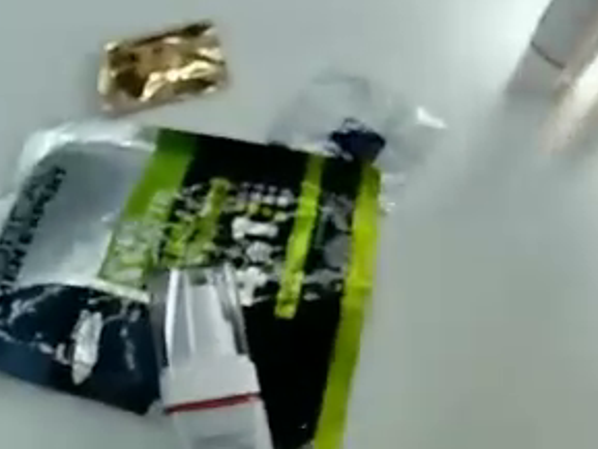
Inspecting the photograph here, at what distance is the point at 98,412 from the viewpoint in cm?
12.6

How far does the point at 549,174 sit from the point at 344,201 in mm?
119

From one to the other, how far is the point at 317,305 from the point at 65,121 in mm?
145

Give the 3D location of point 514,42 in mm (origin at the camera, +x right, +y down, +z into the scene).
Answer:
(151, -132, 262)

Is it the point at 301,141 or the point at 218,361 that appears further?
the point at 301,141

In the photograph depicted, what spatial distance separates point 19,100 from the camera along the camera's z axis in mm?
191

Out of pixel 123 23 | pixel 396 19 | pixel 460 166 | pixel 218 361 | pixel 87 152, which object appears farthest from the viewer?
pixel 396 19

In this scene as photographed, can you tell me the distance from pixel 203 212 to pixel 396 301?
79 mm

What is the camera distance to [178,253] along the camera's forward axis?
0.15m

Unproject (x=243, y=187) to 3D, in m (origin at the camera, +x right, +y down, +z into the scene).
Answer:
(-0.021, -0.015, 0.171)

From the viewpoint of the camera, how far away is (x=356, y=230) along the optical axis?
16.9cm

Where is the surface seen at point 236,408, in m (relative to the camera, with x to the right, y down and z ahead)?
(-0.016, 0.048, 0.106)

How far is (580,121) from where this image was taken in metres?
0.23

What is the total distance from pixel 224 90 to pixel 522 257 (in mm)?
154

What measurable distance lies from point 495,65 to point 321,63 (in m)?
0.11

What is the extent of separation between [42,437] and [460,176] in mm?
201

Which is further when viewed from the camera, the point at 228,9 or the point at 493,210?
the point at 228,9

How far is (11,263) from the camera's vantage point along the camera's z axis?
14.5 centimetres

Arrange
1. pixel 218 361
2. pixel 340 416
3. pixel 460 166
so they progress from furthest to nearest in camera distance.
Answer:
1. pixel 460 166
2. pixel 340 416
3. pixel 218 361

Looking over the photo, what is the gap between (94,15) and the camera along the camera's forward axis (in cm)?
22.9

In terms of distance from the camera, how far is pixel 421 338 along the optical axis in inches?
6.02

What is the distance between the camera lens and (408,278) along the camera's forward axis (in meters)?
0.16

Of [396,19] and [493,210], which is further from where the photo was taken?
[396,19]
